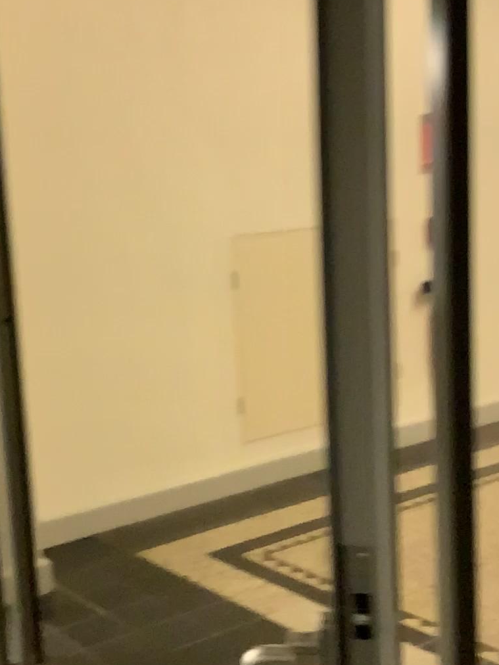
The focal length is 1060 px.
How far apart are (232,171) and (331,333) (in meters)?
4.01

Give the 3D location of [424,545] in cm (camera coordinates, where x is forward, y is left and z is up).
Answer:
(221, -36, -44)

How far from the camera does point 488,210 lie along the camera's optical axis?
1.71m

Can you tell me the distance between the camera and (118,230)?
455 cm

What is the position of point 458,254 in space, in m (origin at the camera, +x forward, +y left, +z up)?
(0.98, -0.19, 0.07)

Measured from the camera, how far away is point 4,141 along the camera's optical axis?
4.17m

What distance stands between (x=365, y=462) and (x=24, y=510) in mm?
2471

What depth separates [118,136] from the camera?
450cm

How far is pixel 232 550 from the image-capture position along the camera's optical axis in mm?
4213

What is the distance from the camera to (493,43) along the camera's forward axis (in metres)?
1.77

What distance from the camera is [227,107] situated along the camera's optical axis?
4870 millimetres

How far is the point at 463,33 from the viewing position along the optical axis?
1191 mm

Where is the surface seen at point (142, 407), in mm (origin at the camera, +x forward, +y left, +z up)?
(4714, 475, -336)

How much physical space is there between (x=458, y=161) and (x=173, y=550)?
11.3ft

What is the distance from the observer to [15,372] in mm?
3306
